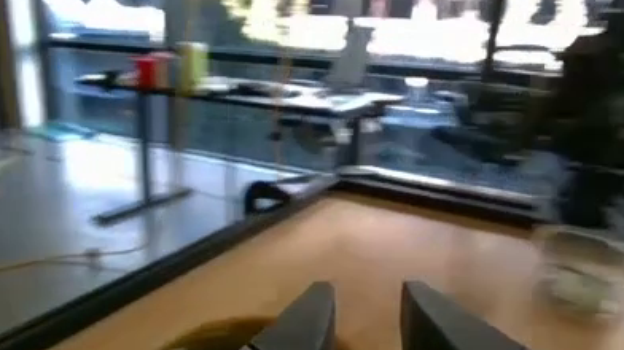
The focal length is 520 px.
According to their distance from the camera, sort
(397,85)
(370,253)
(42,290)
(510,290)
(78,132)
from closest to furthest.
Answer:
(510,290), (370,253), (42,290), (397,85), (78,132)

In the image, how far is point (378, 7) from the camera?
10.760 ft

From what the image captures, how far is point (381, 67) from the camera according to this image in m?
3.350

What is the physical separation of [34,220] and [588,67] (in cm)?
299.5

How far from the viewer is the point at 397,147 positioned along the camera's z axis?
3.294 meters

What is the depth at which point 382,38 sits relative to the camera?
331.3cm

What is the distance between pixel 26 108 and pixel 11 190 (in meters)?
1.337

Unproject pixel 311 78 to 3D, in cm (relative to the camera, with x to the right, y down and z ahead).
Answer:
(-0.8, -65.3, 357.9)

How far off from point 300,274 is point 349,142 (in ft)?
6.797

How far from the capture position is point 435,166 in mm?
3201

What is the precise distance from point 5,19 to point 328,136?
10.050 ft

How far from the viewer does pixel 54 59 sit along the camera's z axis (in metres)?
4.418

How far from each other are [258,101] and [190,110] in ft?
5.589

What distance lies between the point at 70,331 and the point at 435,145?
296.9 centimetres

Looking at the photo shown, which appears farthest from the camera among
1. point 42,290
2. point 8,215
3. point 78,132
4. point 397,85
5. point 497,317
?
point 78,132

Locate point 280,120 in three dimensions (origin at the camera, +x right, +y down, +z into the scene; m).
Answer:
(-0.142, -0.245, 2.356)

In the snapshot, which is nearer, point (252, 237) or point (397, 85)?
point (252, 237)

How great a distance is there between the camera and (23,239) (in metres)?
2.620

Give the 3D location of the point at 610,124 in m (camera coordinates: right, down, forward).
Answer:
(0.286, -0.048, 0.497)

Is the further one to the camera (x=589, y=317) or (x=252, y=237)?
(x=252, y=237)

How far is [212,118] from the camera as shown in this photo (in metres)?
3.761

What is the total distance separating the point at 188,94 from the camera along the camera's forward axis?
232.5cm
